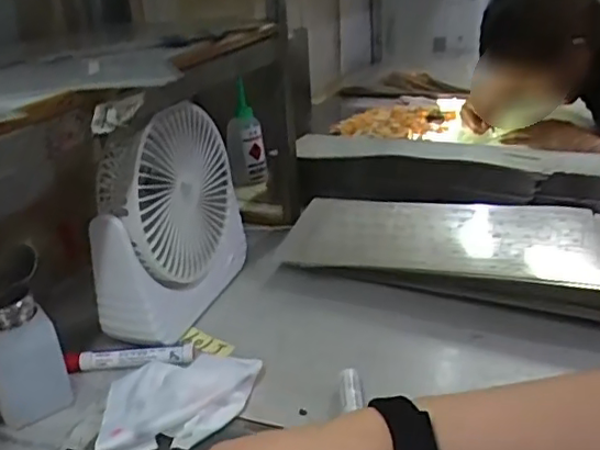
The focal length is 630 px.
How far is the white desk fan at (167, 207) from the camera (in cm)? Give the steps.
Edges: (153, 114), (179, 339)
Real size ≈ 21.4 cm
Apparent size = √((179 − 153)² + (339 − 114)²) = 226 px
Distance from the camera = focal length × real size / apparent size = 630 × 21.4 / 226 = 59.7 cm
